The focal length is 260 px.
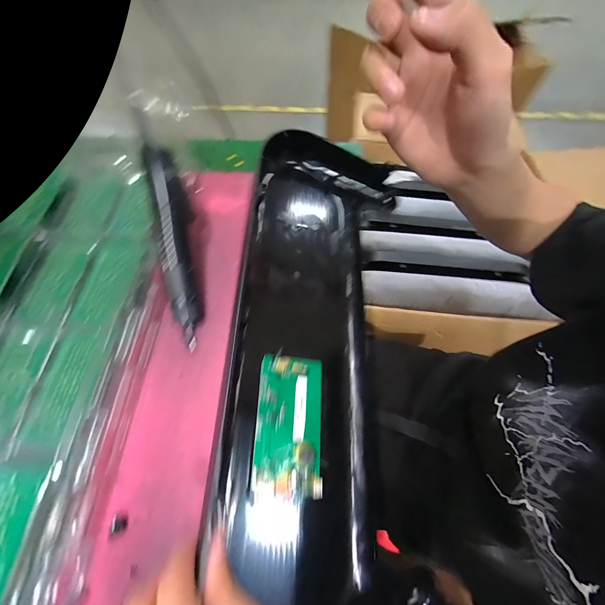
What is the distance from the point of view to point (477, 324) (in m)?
0.54

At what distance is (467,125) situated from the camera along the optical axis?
16.8cm

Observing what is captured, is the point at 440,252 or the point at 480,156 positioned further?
the point at 440,252

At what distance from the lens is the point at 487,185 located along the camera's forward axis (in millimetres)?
207

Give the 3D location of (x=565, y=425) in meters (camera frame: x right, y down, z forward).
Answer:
(0.222, 0.103, 0.217)

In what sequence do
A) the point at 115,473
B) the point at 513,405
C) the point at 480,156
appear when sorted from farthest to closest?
the point at 513,405 → the point at 115,473 → the point at 480,156

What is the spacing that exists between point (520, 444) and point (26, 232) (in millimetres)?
609

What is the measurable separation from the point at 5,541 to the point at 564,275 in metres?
0.53

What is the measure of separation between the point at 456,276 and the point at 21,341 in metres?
0.79

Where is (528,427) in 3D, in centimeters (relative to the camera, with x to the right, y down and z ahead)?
(21.9, 12.1, 25.0)

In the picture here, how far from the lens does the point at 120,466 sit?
0.812ft

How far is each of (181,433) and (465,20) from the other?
14.89 inches

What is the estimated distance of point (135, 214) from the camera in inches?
13.07

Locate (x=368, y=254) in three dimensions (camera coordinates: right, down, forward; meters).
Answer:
(0.175, -0.127, 0.684)

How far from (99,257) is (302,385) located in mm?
298

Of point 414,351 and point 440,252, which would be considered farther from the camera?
point 440,252

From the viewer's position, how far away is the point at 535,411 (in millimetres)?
248

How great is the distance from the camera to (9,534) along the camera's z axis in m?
0.20

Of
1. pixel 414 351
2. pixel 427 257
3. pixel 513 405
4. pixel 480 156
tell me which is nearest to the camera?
pixel 480 156

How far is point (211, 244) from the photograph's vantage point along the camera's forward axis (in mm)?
351

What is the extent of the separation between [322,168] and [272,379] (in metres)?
0.27

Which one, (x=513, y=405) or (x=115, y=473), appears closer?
(x=115, y=473)

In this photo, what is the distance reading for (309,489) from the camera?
0.21 meters
